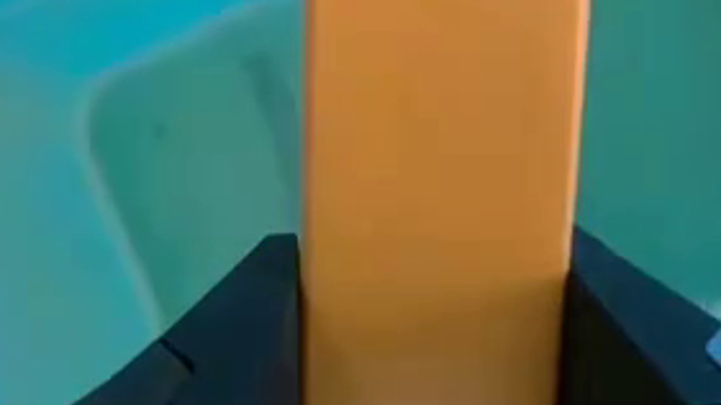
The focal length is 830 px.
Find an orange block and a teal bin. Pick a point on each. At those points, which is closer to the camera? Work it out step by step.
Orange block: at (445, 188), depth ≈ 8.8 cm
Teal bin: at (8, 73), depth ≈ 19.8 cm
Comparison: 8.8 < 19.8
Closer: orange block
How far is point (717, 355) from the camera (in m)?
0.070
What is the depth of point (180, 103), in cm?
19.9
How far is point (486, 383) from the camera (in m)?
0.089
